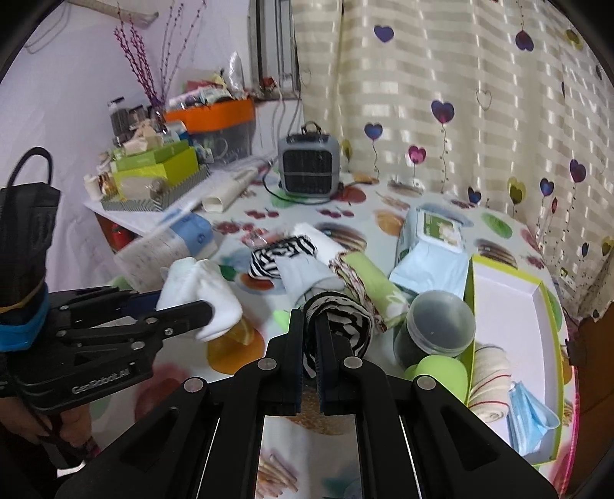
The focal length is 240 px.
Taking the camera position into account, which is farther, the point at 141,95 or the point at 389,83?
the point at 141,95

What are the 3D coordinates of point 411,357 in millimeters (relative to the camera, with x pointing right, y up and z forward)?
(103, -97, 197)

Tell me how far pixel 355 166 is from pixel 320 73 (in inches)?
10.88

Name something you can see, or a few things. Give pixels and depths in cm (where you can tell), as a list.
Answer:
- green box (507, 303)
- striped sock (338, 323): 13.3 cm

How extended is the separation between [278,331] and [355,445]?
0.14 metres

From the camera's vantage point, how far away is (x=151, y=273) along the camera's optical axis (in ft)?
0.83

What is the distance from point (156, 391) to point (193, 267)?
15.8 centimetres

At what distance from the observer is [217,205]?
1.450 feet

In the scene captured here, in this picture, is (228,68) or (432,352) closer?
(432,352)

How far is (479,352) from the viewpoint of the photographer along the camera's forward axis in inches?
6.71

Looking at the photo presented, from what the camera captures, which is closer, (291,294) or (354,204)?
(291,294)

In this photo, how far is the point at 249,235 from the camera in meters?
0.33

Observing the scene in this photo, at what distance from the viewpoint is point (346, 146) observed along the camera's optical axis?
59.5 centimetres

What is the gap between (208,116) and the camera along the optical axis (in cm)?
54.2

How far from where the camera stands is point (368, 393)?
0.06 m

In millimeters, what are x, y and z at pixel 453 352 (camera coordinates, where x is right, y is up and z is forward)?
(121, -78, 156)

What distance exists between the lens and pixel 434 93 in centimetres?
41.5

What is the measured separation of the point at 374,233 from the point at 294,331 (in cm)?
31.8
